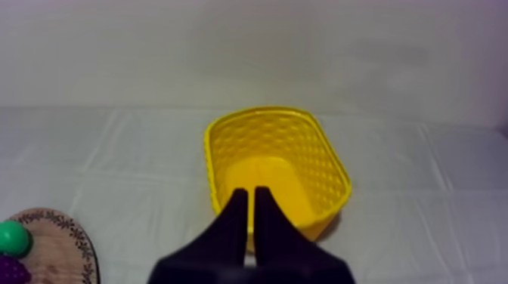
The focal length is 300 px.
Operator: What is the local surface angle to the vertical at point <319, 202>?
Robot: 18 deg
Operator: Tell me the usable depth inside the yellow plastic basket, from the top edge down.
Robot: 102 millimeters
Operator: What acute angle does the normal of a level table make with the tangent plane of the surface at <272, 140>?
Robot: 14 deg
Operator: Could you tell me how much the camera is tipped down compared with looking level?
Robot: 46 deg
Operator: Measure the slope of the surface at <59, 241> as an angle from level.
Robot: 10 deg
